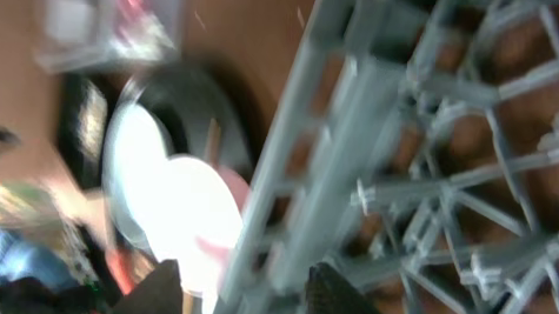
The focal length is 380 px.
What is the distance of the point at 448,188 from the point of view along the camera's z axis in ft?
0.74

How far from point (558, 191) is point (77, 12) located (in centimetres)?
71.3

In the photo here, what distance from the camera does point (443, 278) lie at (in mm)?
238

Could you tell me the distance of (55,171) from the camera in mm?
866

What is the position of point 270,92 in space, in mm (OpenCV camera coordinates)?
(-9, -60, 350)

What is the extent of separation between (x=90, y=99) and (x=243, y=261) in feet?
1.86

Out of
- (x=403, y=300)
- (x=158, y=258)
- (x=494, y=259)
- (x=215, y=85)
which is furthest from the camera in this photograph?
(x=158, y=258)

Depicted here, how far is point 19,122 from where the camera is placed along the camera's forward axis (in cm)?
84.5

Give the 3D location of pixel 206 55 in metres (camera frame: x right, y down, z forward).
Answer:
(-0.083, -0.115, 0.423)

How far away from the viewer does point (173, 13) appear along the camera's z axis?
0.46m

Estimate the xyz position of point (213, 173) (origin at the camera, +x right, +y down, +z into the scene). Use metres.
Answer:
(-0.064, 0.016, 0.366)

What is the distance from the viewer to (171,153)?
470 millimetres

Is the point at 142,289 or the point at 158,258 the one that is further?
the point at 158,258

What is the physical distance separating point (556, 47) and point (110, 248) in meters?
0.62

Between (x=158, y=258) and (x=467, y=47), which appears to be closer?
(x=467, y=47)

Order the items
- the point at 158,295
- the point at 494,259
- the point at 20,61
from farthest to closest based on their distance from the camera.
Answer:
the point at 20,61 → the point at 494,259 → the point at 158,295

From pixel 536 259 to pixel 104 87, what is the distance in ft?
2.07

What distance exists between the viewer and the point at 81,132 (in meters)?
0.70

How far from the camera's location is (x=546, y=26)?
200mm

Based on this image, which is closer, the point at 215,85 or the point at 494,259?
the point at 494,259

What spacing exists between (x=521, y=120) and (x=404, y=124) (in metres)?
0.06

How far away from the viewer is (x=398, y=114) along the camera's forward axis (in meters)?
0.25
